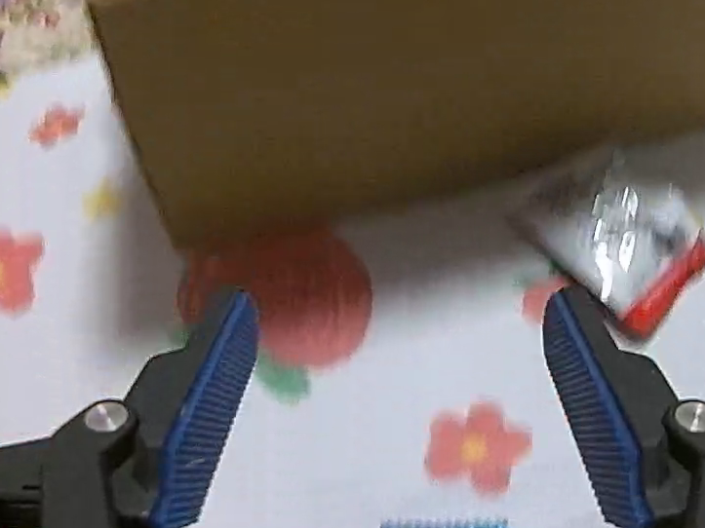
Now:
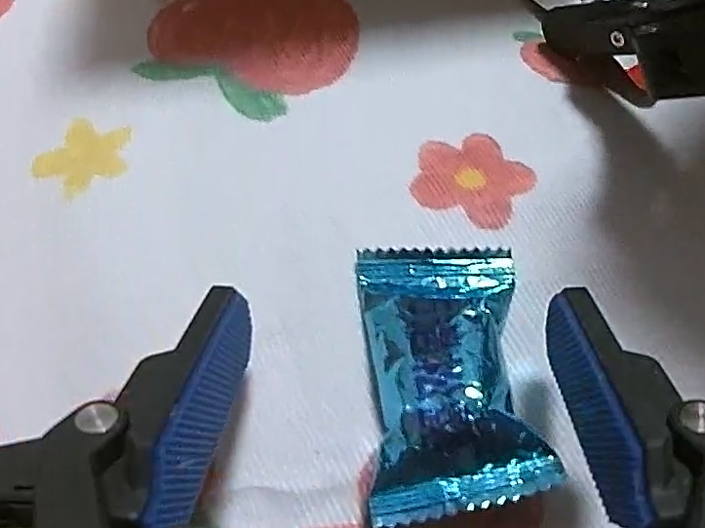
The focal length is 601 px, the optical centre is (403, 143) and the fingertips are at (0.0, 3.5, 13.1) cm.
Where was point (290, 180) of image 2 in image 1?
[319, 460]
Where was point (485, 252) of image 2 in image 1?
[485, 524]
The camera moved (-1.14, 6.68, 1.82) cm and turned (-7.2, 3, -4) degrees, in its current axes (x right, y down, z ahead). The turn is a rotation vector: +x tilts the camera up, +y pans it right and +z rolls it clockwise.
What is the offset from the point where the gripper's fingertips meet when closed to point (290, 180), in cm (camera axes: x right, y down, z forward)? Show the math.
Match in image 1: (319, 460)
Lens distortion: too large to triangulate
Estimated depth: about 16.4 cm
Right of the camera = (x - centre x) * depth / focal length = (290 - 403) * 16.4 / 601 = -3.1 cm
Down from the camera = (y - centre y) * depth / focal length = (180 - 143) * 16.4 / 601 = 1.0 cm
Offset = (right, down, depth) - fingertips = (-3.1, 1.0, 16.4) - (0.0, 3.5, 13.1) = (-3.1, -2.5, 3.3) cm
Between the fingers? no
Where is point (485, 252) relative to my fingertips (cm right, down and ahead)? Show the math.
Match in image 1: (485, 524)
Lens distortion: too large to triangulate
Estimated depth: about 14.5 cm
Right of the camera = (x - centre x) * depth / focal length = (485 - 403) * 14.5 / 601 = 2.0 cm
Down from the camera = (y - centre y) * depth / focal length = (252 - 143) * 14.5 / 601 = 2.6 cm
Offset = (right, down, depth) - fingertips = (2.0, 2.6, 14.5) - (0.0, 3.5, 13.1) = (2.0, -0.9, 1.4) cm
Between the fingers? no
